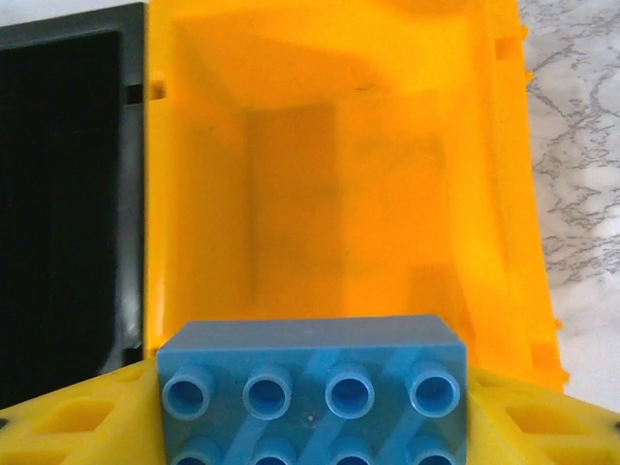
**Question:** I'd like the distance from the camera to the blue lego at [310, 383]. Give it in m.
**Answer:** ~0.076 metres

**Question:** Camera-to-surface at [270, 258] range? Give it in m.
**Answer:** ~0.193 metres

**Question:** what is distance of the surface at [218, 134] to the camera
Give it in m.
**Answer:** ~0.161 metres

